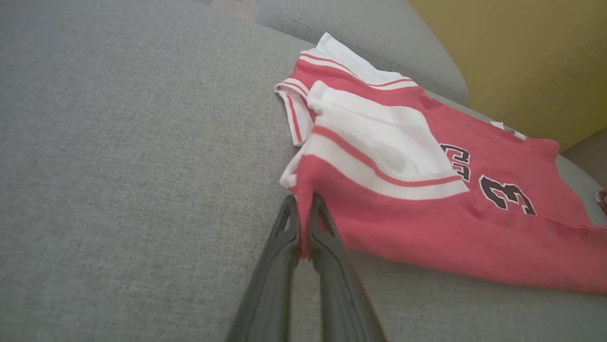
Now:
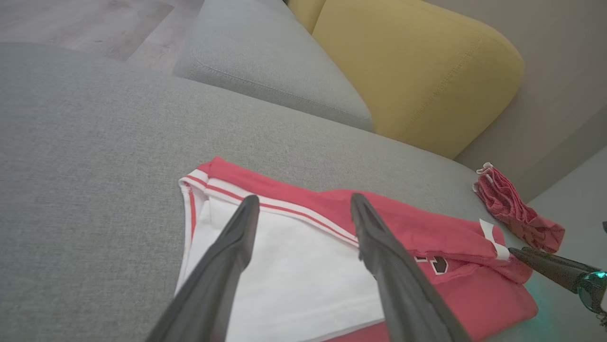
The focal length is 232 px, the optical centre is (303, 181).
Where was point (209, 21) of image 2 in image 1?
out of view
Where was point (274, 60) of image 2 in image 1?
[365, 14]
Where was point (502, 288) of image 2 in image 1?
out of view
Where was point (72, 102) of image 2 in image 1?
[171, 47]
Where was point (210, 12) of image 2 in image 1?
out of view
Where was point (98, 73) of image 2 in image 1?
[193, 16]
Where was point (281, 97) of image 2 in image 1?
[369, 59]
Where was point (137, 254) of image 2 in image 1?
[250, 237]
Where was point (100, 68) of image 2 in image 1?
[195, 11]
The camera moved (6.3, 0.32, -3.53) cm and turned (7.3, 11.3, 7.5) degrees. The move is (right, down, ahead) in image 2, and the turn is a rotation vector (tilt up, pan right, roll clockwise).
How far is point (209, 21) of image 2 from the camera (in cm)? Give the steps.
In image 1: out of view, so can't triangulate
Estimated depth: about 68.7 cm
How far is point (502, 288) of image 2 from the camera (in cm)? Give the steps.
In image 1: out of view, so can't triangulate
Estimated depth: about 27.9 cm
